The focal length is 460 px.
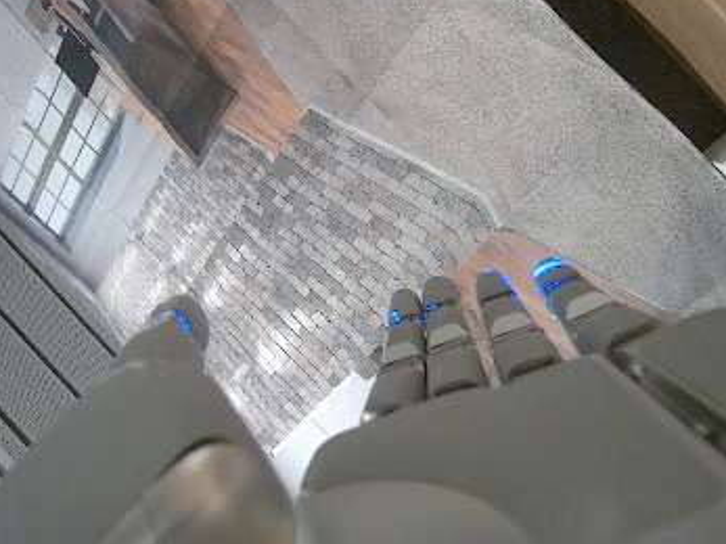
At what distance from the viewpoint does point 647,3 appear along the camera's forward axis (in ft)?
1.573

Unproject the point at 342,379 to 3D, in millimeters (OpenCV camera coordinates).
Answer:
(-34, 152, 710)

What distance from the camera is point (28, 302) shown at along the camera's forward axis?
1421 mm

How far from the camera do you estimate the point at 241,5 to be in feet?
1.950

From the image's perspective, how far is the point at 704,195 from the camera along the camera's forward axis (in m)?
0.530

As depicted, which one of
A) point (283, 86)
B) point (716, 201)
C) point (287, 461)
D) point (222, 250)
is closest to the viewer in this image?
point (716, 201)

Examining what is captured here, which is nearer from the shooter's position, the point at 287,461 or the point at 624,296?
the point at 624,296

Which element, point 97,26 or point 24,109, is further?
point 24,109

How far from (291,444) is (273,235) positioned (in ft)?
1.084

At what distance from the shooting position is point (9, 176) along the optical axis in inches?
30.47

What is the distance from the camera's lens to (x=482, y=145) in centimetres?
57.0

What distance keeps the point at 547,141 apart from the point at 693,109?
151 millimetres

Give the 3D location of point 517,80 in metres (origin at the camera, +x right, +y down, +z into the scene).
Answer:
(0.173, -0.199, 0.542)

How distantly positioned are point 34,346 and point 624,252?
5.087 feet

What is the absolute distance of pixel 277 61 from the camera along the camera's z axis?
1.978ft

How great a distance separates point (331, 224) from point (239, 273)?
0.170m

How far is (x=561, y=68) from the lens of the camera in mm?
527

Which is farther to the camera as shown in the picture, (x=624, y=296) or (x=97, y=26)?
(x=97, y=26)

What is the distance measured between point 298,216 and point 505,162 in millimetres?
279

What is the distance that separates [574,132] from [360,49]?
265mm

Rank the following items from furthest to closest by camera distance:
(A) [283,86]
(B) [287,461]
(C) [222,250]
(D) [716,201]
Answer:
(B) [287,461], (C) [222,250], (A) [283,86], (D) [716,201]

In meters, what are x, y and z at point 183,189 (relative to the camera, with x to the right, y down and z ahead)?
(-0.277, -0.116, 0.690)

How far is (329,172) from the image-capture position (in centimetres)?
62.4
